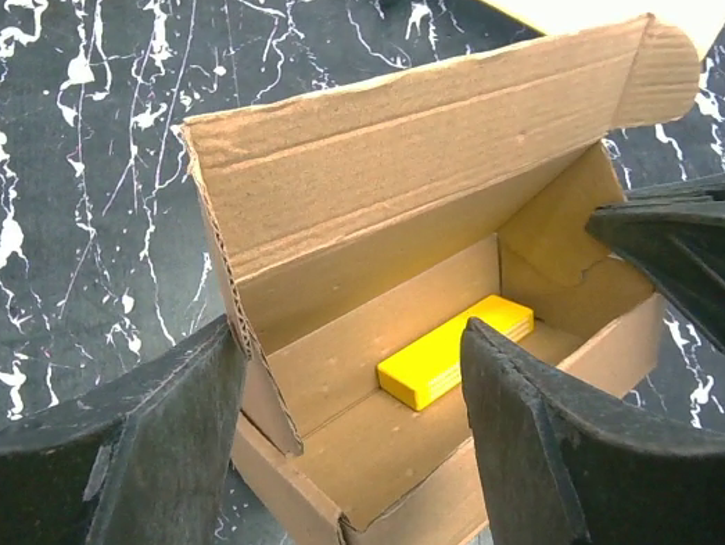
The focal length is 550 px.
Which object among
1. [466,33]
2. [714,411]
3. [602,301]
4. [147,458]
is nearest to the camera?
[147,458]

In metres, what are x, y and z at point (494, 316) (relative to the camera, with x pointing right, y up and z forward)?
(0.069, -0.023, 0.286)

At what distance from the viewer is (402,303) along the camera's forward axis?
0.885 feet

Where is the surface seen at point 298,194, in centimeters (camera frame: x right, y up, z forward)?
(-1.7, 2.1, 14.6)

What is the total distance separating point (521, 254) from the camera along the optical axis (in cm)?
28.6

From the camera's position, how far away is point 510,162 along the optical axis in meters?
0.197

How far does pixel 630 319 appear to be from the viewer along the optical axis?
223 mm

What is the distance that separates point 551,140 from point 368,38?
8.08 inches

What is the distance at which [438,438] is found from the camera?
0.792 feet

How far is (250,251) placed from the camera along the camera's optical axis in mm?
145

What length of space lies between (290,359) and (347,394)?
0.124 feet

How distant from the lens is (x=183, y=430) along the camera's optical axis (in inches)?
3.83

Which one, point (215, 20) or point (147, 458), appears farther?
point (215, 20)

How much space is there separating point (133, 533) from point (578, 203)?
0.226 metres

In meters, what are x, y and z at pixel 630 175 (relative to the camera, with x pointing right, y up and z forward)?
(0.187, 0.068, 0.379)

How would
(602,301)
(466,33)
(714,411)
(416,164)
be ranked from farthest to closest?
(466,33)
(714,411)
(602,301)
(416,164)

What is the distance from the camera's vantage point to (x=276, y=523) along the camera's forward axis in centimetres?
26.7

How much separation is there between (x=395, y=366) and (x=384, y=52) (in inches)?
8.59

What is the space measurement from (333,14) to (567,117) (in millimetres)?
222

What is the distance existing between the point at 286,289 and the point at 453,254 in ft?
0.416

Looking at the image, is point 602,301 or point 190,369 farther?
point 602,301

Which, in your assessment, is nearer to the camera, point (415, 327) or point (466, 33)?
point (415, 327)

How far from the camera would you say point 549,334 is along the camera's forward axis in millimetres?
283
